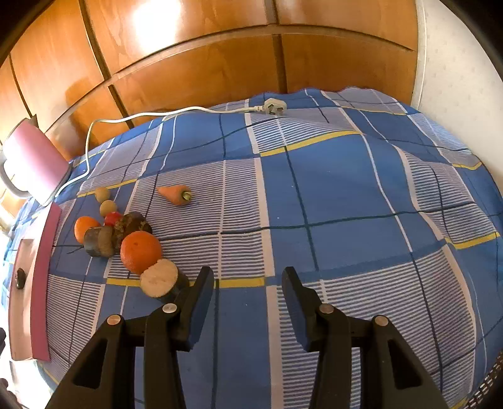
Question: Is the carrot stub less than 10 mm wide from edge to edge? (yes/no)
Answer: No.

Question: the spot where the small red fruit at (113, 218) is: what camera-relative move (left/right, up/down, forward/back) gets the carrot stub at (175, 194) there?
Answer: Left by 79 mm, then down by 24 mm, then back by 6 mm.

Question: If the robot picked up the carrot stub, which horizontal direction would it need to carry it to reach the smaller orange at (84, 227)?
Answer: Left.

